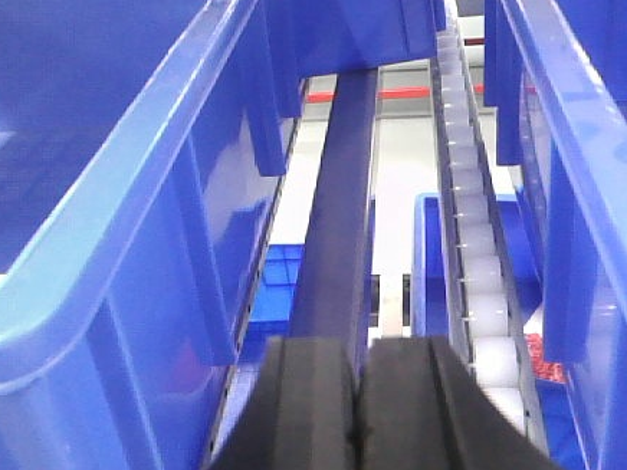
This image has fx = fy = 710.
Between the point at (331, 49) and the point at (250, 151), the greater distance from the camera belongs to the point at (331, 49).
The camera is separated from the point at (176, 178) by 28.1cm.
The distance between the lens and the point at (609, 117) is 22.3cm.
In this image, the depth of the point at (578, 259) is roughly 27.8cm.
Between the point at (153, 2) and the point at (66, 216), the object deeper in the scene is the point at (153, 2).
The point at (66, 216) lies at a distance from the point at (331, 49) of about 46.4cm.
